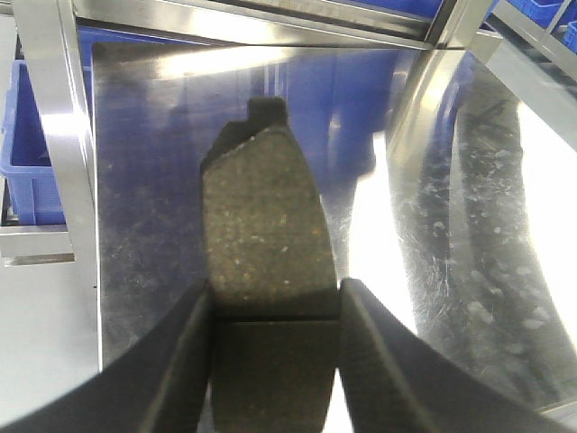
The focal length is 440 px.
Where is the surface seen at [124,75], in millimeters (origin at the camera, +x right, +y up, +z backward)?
(-184, 148, -544)

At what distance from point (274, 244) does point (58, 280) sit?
129.6 cm

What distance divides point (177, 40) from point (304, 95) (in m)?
0.191

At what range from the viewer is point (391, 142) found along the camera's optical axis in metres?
0.541

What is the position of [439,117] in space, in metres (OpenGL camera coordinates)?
(0.219, 0.106, -0.597)

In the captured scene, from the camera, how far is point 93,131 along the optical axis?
47.3 cm

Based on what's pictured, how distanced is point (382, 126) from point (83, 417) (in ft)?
1.772

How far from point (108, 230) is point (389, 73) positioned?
18.25 inches

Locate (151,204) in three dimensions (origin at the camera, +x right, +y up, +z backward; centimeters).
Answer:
(-11.7, -0.7, -41.5)

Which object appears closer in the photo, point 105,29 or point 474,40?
point 105,29

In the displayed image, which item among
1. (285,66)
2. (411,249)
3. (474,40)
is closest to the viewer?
(411,249)

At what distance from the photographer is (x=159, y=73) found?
55.8 centimetres

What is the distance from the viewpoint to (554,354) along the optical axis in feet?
1.200

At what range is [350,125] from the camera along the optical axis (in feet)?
1.818

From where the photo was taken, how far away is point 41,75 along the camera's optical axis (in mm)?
573

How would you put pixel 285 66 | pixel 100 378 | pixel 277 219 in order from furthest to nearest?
1. pixel 285 66
2. pixel 277 219
3. pixel 100 378

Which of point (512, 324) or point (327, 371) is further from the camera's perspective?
point (512, 324)

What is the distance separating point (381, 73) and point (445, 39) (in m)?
0.186

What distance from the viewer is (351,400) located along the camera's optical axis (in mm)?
98

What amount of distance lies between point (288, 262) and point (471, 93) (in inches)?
25.20

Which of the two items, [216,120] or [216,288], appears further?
[216,120]

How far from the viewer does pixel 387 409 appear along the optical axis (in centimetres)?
7.3

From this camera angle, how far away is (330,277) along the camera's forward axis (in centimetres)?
11.1
